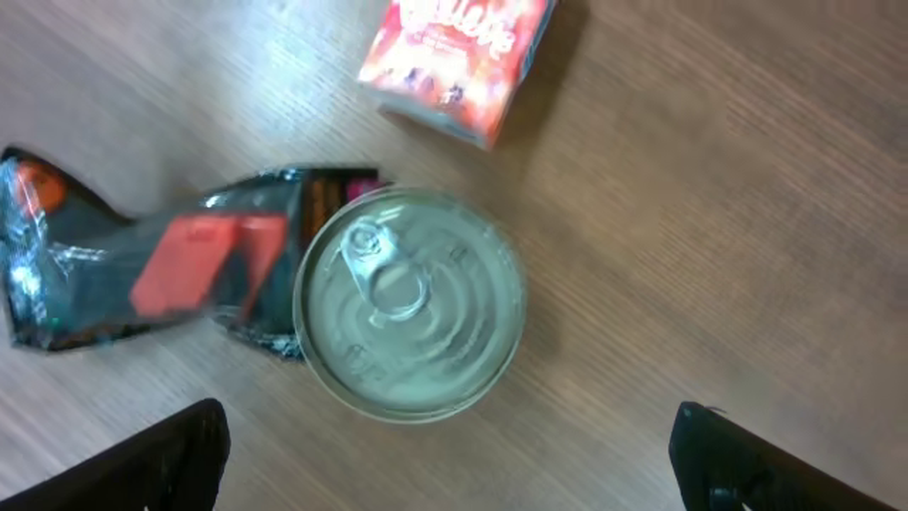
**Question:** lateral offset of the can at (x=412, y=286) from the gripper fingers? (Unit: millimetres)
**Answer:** 12 millimetres left

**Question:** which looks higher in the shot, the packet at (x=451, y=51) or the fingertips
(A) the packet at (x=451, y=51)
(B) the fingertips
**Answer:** A

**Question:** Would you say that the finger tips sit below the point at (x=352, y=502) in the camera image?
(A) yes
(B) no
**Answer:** B

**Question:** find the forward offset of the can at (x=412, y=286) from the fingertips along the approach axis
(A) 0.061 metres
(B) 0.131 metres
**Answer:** A

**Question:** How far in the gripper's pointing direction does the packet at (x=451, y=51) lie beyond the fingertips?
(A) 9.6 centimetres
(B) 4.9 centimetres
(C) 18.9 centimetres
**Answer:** A

